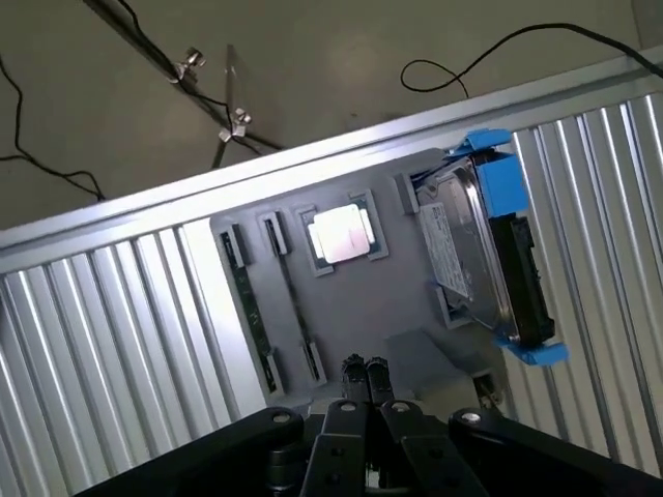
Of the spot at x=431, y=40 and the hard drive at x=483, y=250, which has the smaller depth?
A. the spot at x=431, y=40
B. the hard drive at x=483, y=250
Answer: B
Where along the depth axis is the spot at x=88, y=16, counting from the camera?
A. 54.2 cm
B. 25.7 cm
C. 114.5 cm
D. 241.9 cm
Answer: C
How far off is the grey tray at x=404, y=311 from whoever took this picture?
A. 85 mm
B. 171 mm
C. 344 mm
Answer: C
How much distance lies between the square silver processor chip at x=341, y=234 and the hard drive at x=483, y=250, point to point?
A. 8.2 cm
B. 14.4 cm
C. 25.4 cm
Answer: B
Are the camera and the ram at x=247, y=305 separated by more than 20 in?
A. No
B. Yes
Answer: A
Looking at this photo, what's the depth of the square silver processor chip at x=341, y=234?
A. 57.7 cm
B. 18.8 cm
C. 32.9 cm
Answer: C
